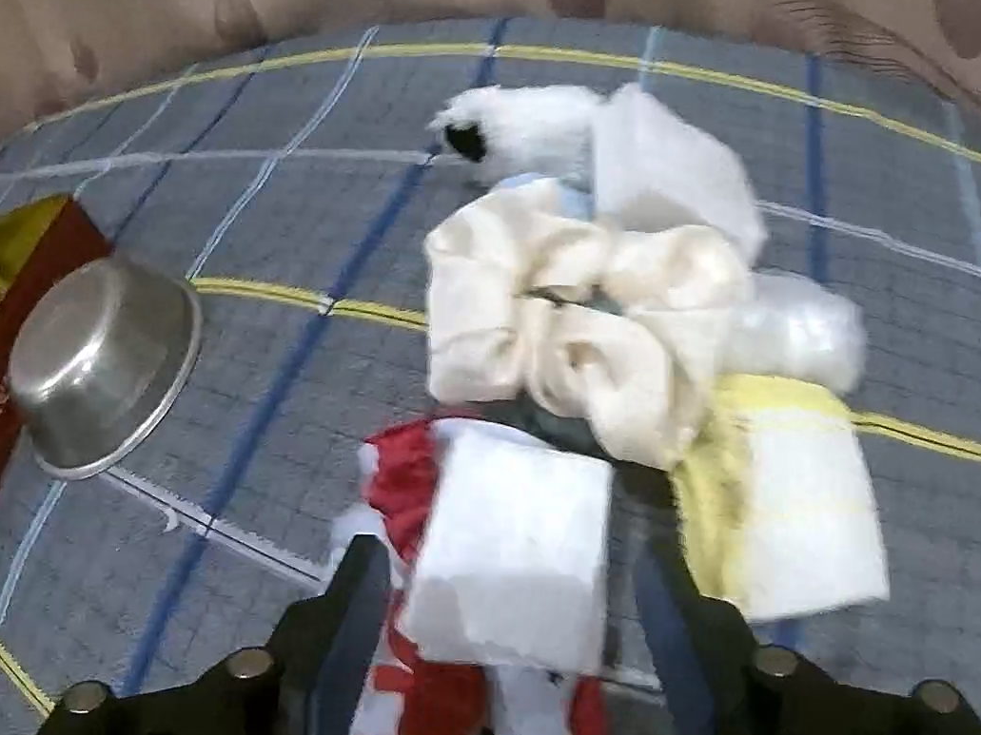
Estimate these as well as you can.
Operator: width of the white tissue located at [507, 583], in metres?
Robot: Around 0.048 metres
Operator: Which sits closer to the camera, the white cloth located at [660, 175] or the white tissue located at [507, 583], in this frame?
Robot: The white tissue
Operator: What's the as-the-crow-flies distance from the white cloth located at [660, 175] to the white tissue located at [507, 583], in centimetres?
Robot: Around 14.4 centimetres
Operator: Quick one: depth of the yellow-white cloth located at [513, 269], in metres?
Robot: Around 0.165 metres
